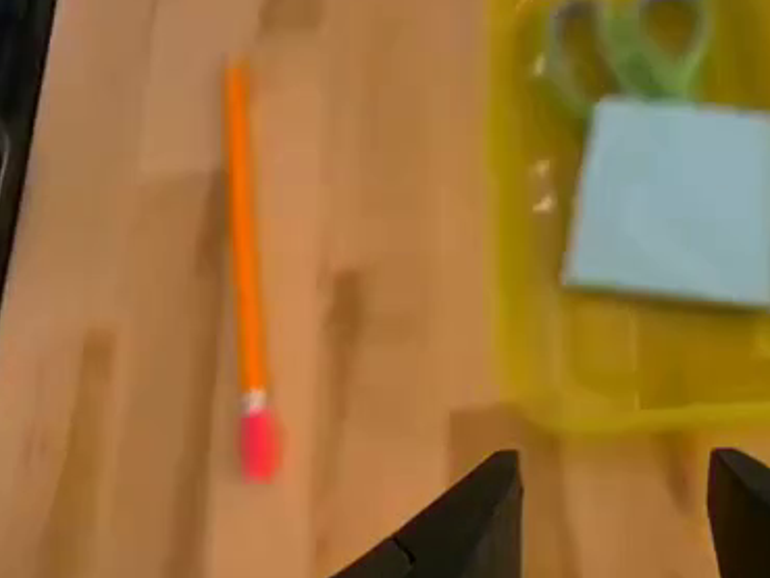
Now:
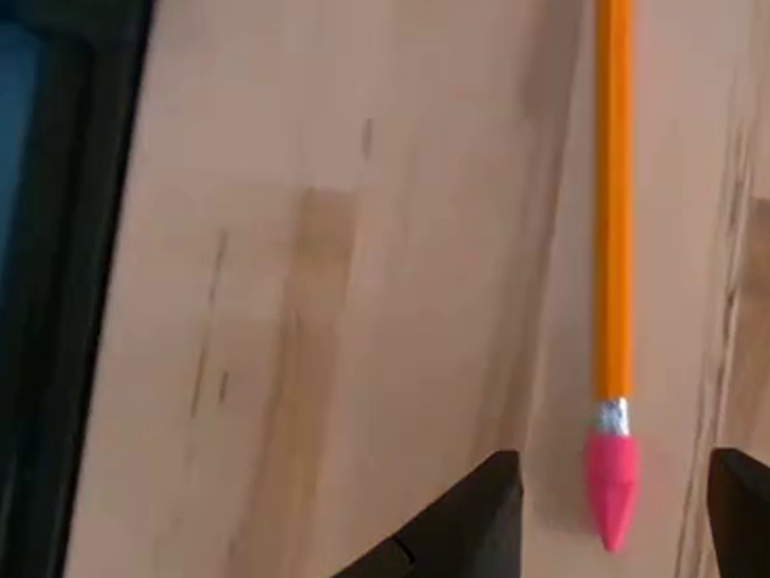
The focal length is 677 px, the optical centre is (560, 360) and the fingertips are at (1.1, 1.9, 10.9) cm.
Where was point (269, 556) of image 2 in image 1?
[65, 546]
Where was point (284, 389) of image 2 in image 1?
[74, 441]
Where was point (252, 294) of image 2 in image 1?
[59, 392]
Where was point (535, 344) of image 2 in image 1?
[212, 376]
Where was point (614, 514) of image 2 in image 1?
[260, 459]
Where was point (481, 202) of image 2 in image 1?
[181, 311]
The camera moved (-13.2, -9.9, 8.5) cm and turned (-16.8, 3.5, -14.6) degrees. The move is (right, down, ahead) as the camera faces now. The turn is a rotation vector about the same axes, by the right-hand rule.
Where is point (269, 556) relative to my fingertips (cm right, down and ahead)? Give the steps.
In image 1: (65, 546)
Lens distortion: small
Corrected for the turn = (65, 546) rotated by (16.8, -3.5, 14.6) degrees = (-3, 209)
Shift in y = 209 − 556 = -347 px
Pixels from centre = 209 − 360 = -151 px
Depth = (focal length × move down − pixels from centre × move ahead) ÷ shift = (677 × (-9.9) − (-151) × 8.5) ÷ (-347) = (-6702.3 − (-1283.5)) ÷ (-347) = -5418.8 ÷ (-347) = 15.6 cm
Right of the camera = (x − centre x) × depth ÷ focal length = (269 − 560) × 15.6 ÷ 677 = -6.7 cm
Down from the camera = (y − centre y) × depth ÷ focal length = (556 − 360) × 15.6 ÷ 677 = 4.5 cm
Offset = (right, down, depth) − fingertips = (-6.7, 4.5, 15.6) − (1.1, 1.9, 10.9) = (-7.8, 2.6, 4.7) cm
If I closed now, would that point be between the fingertips? no
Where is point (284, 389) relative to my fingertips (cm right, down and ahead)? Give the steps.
In image 1: (74, 441)
Lens distortion: small
Corrected for the turn = (74, 441) rotated by (16.8, -3.5, 14.6) degrees = (10, 99)
Shift in y = 99 − 389 = -290 px
Pixels from centre = 99 − 360 = -261 px
Depth = (focal length × move down − pixels from centre × move ahead) ÷ shift = (677 × (-9.9) − (-261) × 8.5) ÷ (-290) = (-6702.3 − (-2218.5)) ÷ (-290) = -4483.8 ÷ (-290) = 15.5 cm
Right of the camera = (x − centre x) × depth ÷ focal length = (284 − 560) × 15.5 ÷ 677 = -6.3 cm
Down from the camera = (y − centre y) × depth ÷ focal length = (389 − 360) × 15.5 ÷ 677 = 0.7 cm
Offset = (right, down, depth) − fingertips = (-6.3, 0.7, 15.5) − (1.1, 1.9, 10.9) = (-7.4, -1.2, 4.6) cm
If I closed now, would that point be between the fingertips? no
